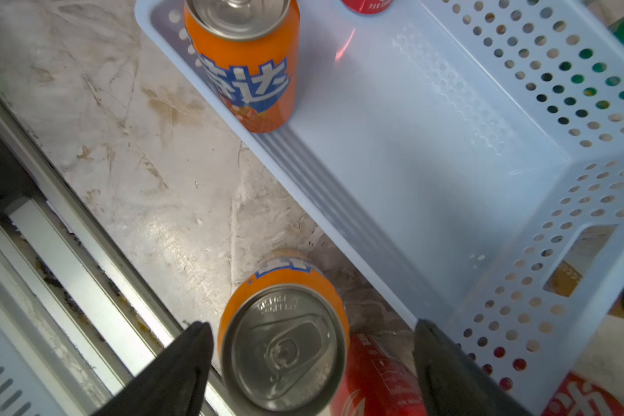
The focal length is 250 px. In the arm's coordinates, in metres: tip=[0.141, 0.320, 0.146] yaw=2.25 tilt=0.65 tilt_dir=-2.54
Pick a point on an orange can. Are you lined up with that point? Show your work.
Orange can: at (242, 18)
Where the gripper would land, going straight down: (312, 321)
Gap right in the image ≈ -0.037 m
Gap up in the image ≈ 0.135 m
Image right, in the arm's axes = (cos(yaw), sin(yaw)) = (cos(2.25), sin(2.25)) = (-0.628, 0.778)
Image up, in the arm's axes = (-sin(yaw), cos(yaw)) = (-0.778, -0.628)
Move = gap right · image right + gap up · image up = -0.037 · (-0.628, 0.778) + 0.135 · (-0.778, -0.628) = (-0.082, -0.114) m
Goal = tip + move = (0.141, 0.320) + (-0.082, -0.114) = (0.059, 0.206) m
Length of the move = √((-0.082)² + (-0.114)²) = 0.140 m
Lined up (within 0.02 m)? 0.140 ≥ 0.02, so no
